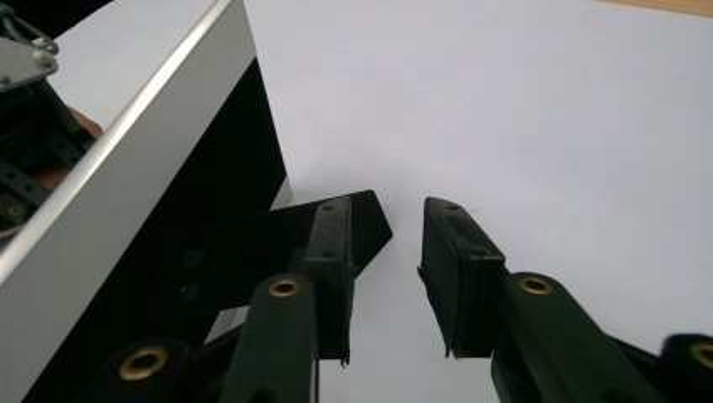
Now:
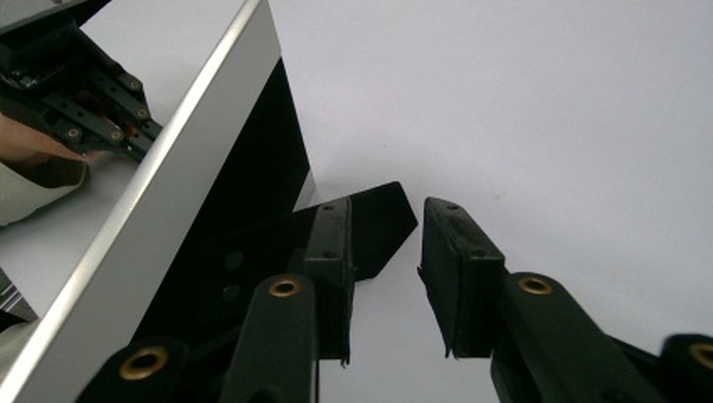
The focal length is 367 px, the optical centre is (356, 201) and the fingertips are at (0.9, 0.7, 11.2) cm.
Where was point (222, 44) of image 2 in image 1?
[191, 36]
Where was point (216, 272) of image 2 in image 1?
[172, 271]
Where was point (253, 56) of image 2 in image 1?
[224, 52]
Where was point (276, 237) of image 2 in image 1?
[239, 235]
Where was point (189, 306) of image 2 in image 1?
[141, 304]
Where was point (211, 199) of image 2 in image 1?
[171, 192]
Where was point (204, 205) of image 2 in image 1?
[162, 199]
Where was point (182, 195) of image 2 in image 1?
[138, 184]
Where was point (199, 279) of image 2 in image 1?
[154, 276]
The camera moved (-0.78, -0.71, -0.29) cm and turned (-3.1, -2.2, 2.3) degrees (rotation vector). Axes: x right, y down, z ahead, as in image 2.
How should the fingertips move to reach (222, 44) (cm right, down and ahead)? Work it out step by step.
In image 1: (191, 36)
Lens distortion: small
Without the rotation = (191, 36) rotated by (3.1, 2.2, -2.3) degrees = (197, 21)
Shift in x = 197 - 222 = -25 px
Pixels from centre = 197 - 356 = -159 px
Depth = (focal length * move right - pixels from centre * move ahead) / shift = (367 * (-0.78) - (-159) * (-0.29)) / (-25) = (-286.26 - 46.11) / (-25) = -332.37 / (-25) = 13.3 cm
Right of the camera = (x - centre x) * depth / focal length = (222 - 356) * 13.3 / 367 = -4.9 cm
Down from the camera = (y - centre y) * depth / focal length = (44 - 201) * 13.3 / 367 = -5.7 cm
Offset = (right, down, depth) - fingertips = (-4.9, -5.7, 13.3) - (0.9, 0.7, 11.2) = (-5.8, -6.4, 2.1) cm
Between the fingers? no
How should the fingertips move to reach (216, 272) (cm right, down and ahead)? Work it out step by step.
In image 1: (172, 271)
Lens distortion: small
Without the rotation = (172, 271) rotated by (3.1, 2.2, -2.3) degrees = (193, 256)
Shift in x = 193 - 216 = -23 px
Pixels from centre = 193 - 356 = -163 px
Depth = (focal length * move right - pixels from centre * move ahead) / shift = (367 * (-0.78) - (-163) * (-0.29)) / (-23) = (-286.26 - 47.27) / (-23) = -333.53 / (-23) = 14.5 cm
Right of the camera = (x - centre x) * depth / focal length = (216 - 356) * 14.5 / 367 = -5.5 cm
Down from the camera = (y - centre y) * depth / focal length = (272 - 201) * 14.5 / 367 = 2.8 cm
Offset = (right, down, depth) - fingertips = (-5.5, 2.8, 14.5) - (0.9, 0.7, 11.2) = (-6.4, 2.1, 3.3) cm
Between the fingers? no
